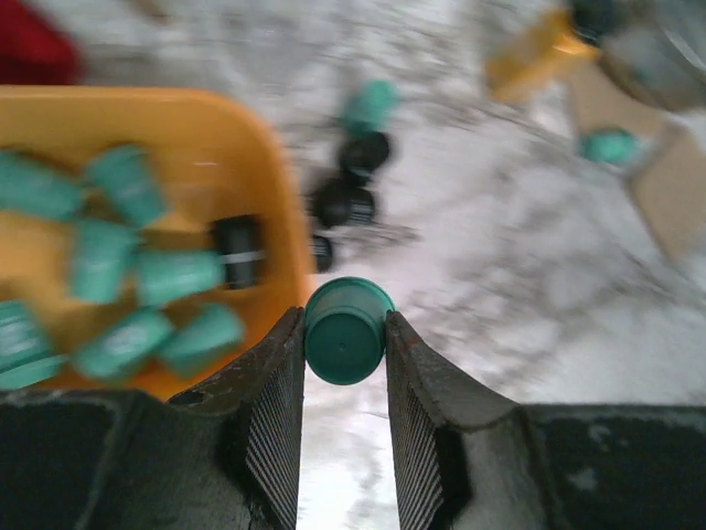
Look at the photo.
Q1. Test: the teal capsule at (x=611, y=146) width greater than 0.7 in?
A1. yep

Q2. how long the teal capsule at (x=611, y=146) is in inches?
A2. 2 in

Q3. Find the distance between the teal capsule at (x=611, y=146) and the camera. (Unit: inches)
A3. 17 in

